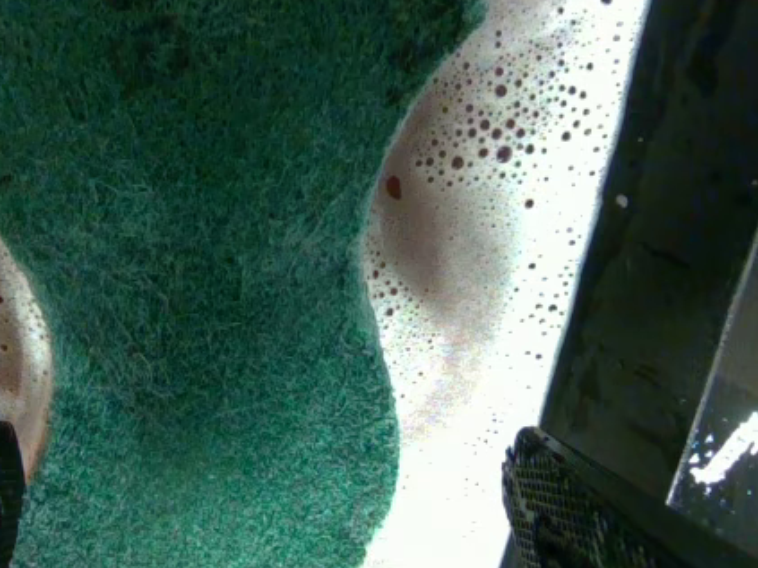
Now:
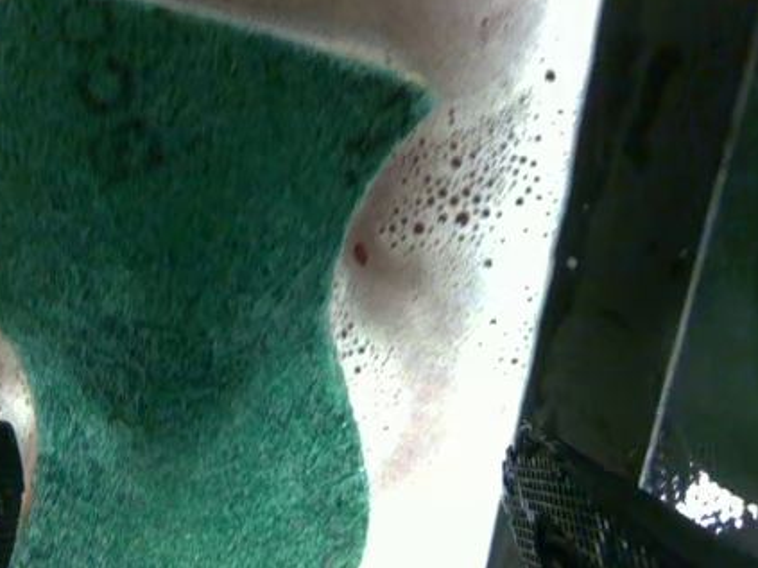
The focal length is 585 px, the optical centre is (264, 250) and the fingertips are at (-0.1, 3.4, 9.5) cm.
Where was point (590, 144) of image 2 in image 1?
[648, 72]
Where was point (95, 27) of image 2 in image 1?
out of view
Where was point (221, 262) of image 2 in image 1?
[252, 182]
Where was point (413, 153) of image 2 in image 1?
[455, 80]
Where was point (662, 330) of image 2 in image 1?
[722, 269]
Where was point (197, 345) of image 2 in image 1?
[224, 272]
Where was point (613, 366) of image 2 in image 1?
[664, 310]
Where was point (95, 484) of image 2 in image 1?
[114, 421]
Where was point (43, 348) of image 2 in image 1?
[59, 275]
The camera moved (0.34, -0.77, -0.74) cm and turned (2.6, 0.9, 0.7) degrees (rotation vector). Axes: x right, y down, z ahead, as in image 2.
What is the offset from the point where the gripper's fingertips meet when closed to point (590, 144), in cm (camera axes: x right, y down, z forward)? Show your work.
Match in image 1: (648, 72)
Lens distortion: small
Without the rotation = (648, 72) rotated by (-2.6, -0.9, -0.7) degrees = (628, 98)
Shift in y = 98 - 144 = -46 px
Pixels from centre = 98 - 250 = -152 px
Depth = (focal length · move down - pixels from centre · move ahead) / shift = (585 · (-0.77) - (-152) · (-0.74)) / (-46) = (-450.45 - 112.48) / (-46) = -562.93 / (-46) = 12.2 cm
Right of the camera = (x - centre x) · depth / focal length = (590 - 264) · 12.2 / 585 = 6.8 cm
Down from the camera = (y - centre y) · depth / focal length = (144 - 250) · 12.2 / 585 = -2.2 cm
Offset = (right, down, depth) - fingertips = (6.8, -2.2, 12.2) - (-0.1, 3.4, 9.5) = (6.9, -5.6, 2.7) cm
Between the fingers? no
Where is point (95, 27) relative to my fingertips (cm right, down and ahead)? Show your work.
Match in image 1: out of view, so can't triangulate
Depth by eye ≈ 8.8 cm
Right of the camera = (x - centre x) · depth / focal length = (95 - 264) · 8.8 / 585 = -2.5 cm
Down from the camera = (y - centre y) · depth / focal length = (27 - 250) · 8.8 / 585 = -3.4 cm
Offset = (right, down, depth) - fingertips = (-2.5, -3.4, 8.8) - (-0.1, 3.4, 9.5) = (-2.4, -6.8, -0.7) cm
Between the fingers? no
